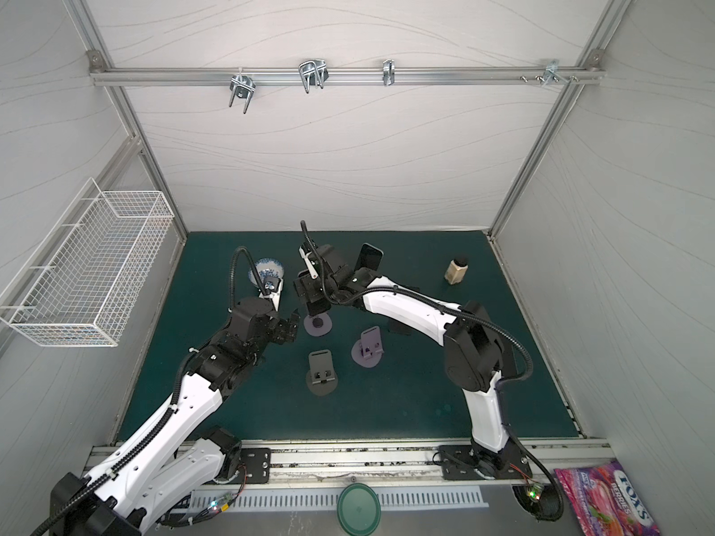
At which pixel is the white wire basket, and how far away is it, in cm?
(81, 286), 69.4 cm
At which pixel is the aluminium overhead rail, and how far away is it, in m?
(334, 75), 0.802 m
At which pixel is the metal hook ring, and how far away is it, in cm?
(388, 77), 79.7 cm
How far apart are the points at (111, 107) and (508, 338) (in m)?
1.056
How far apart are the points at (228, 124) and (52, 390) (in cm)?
76.2
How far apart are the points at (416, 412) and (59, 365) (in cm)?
82.0
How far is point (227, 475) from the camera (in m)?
0.662
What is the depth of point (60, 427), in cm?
68.1
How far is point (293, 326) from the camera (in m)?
0.706
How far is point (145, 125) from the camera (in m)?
0.942
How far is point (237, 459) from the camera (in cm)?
68.2
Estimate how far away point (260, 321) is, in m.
0.573
